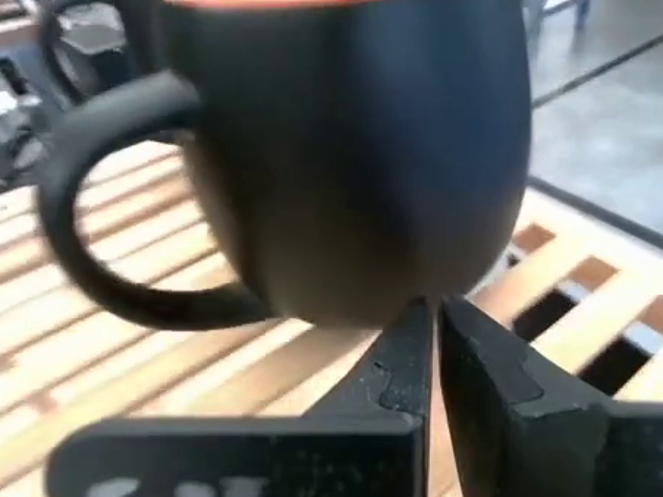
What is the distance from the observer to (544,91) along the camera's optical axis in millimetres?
2284

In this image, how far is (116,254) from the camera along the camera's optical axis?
0.22 m

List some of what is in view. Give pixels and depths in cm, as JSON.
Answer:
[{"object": "red-orange mug", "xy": [352, 140], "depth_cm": 9.6}]

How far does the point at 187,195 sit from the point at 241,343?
10.7cm

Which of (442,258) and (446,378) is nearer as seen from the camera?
(446,378)

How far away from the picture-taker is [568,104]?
2181mm

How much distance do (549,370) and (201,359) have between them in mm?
124

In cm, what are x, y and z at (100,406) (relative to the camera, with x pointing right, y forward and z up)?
(-7.2, 15.8, -5.0)

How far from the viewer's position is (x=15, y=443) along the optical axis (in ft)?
0.50

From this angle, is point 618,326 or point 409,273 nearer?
point 409,273

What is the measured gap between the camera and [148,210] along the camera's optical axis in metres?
0.24

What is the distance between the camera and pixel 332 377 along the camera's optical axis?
14.7 centimetres

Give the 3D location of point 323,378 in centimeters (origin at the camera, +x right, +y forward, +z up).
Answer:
(-0.2, 14.7, -4.0)

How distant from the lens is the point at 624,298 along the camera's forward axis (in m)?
0.15

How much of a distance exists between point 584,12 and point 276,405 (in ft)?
11.03

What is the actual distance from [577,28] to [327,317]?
3407 millimetres

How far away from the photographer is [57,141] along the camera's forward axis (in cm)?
10.6

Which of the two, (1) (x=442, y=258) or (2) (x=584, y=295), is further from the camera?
(2) (x=584, y=295)
